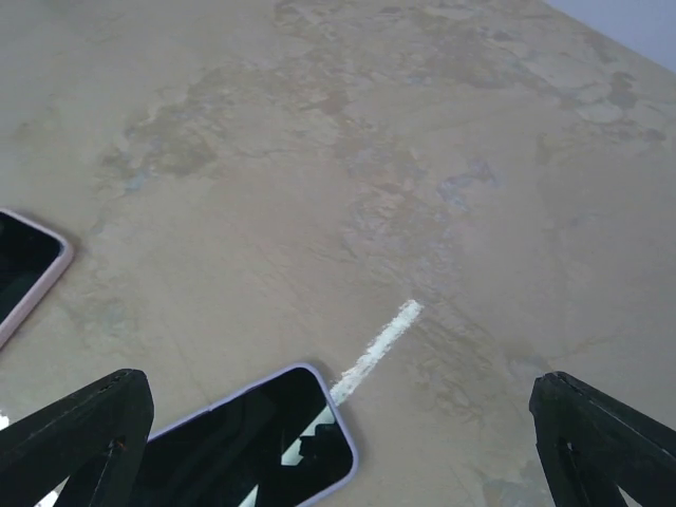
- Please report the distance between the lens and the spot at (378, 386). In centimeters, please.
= 27.0
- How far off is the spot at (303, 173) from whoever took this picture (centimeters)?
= 33.5
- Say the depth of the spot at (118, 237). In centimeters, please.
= 30.7
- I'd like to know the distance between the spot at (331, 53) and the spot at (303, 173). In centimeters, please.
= 13.9
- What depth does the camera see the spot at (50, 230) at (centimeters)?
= 29.5
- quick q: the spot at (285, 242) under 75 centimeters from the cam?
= Yes.
